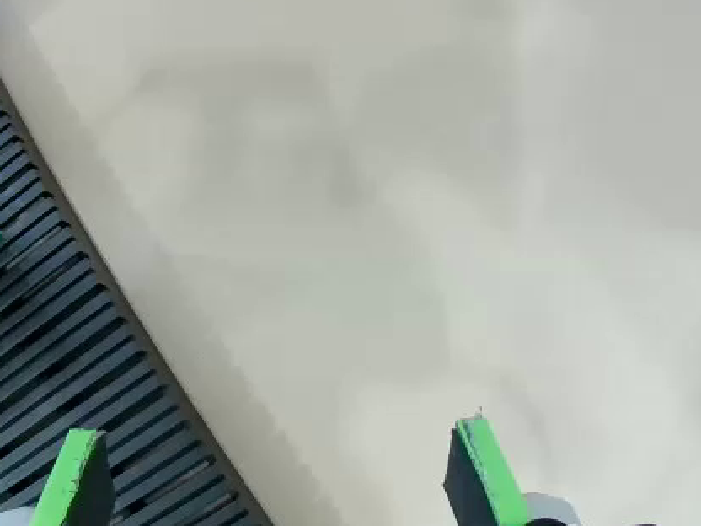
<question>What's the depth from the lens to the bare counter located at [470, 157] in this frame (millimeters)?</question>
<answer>~256 millimeters</answer>
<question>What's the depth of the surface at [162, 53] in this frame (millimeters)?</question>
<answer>~262 millimeters</answer>
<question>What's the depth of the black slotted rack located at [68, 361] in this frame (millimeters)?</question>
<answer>~224 millimeters</answer>
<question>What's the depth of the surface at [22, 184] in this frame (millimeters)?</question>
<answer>~230 millimeters</answer>
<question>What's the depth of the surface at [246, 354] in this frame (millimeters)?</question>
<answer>~243 millimeters</answer>
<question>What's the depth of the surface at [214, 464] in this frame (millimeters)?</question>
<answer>~220 millimeters</answer>
